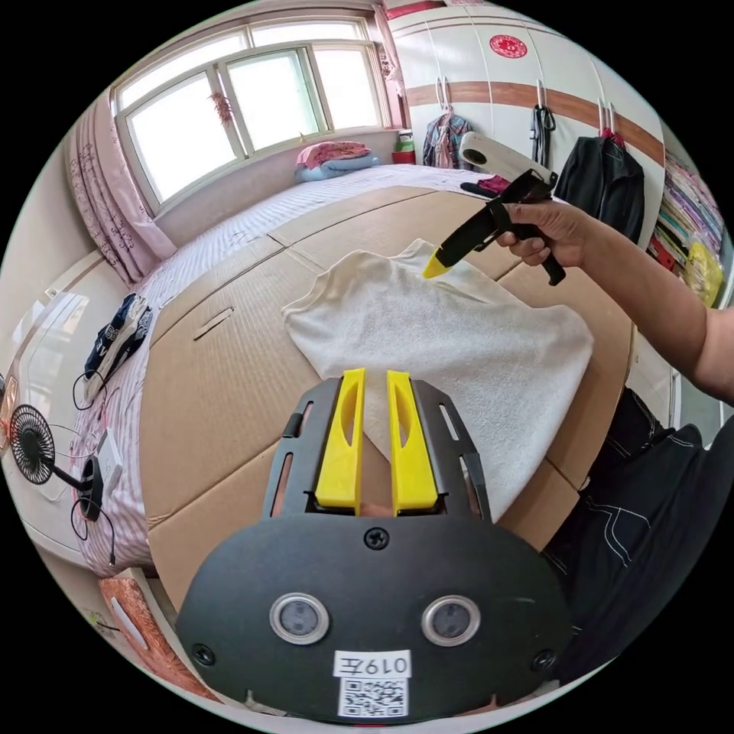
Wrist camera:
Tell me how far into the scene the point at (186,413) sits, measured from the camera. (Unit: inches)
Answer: 11.5 inches
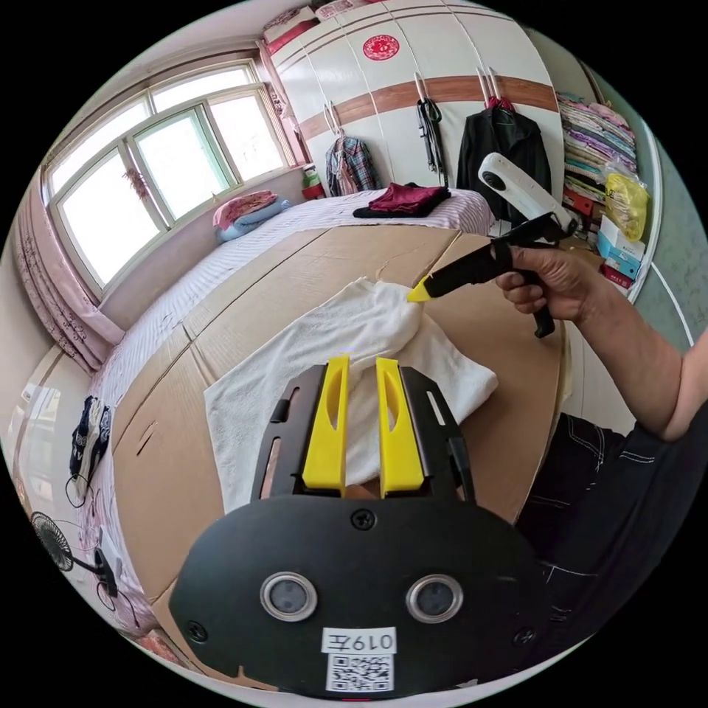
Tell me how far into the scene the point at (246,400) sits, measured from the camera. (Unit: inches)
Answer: 11.9 inches
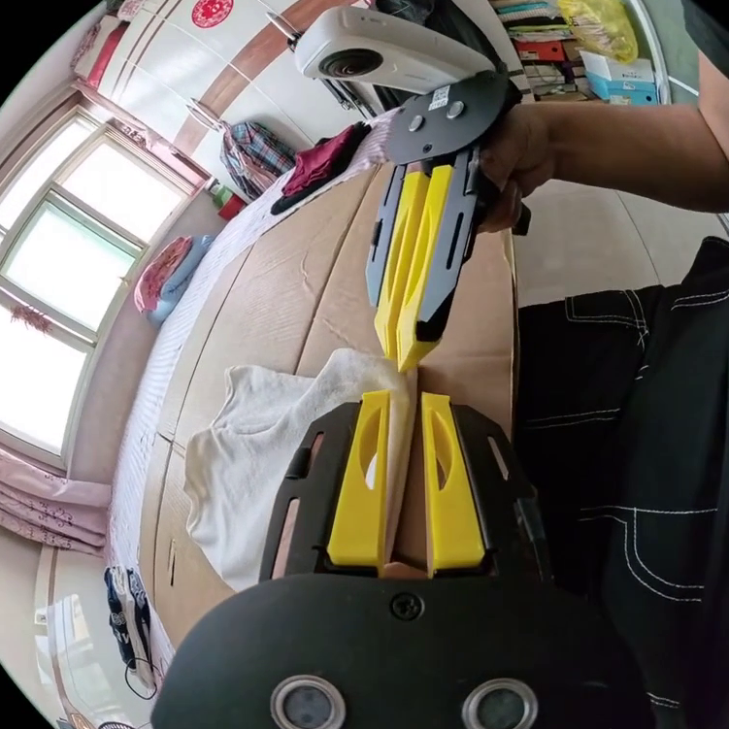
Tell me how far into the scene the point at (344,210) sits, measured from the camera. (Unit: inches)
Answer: 22.2 inches
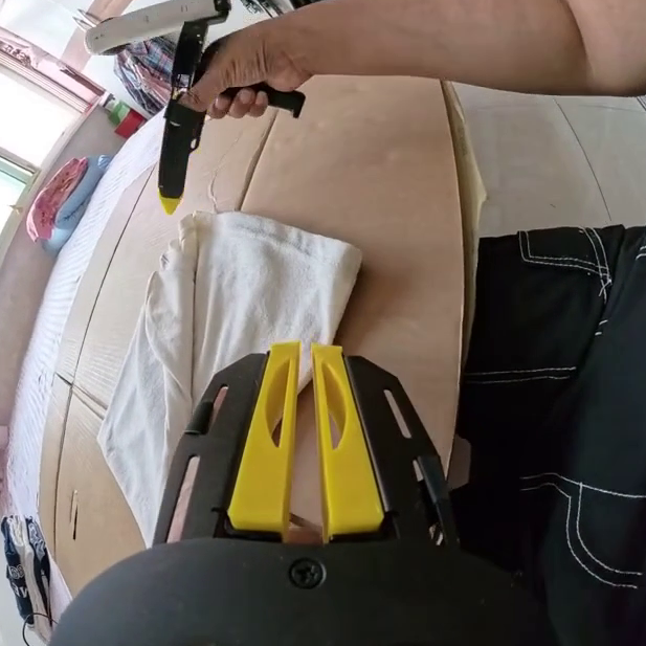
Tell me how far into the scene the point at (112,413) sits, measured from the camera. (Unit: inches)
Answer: 14.3 inches
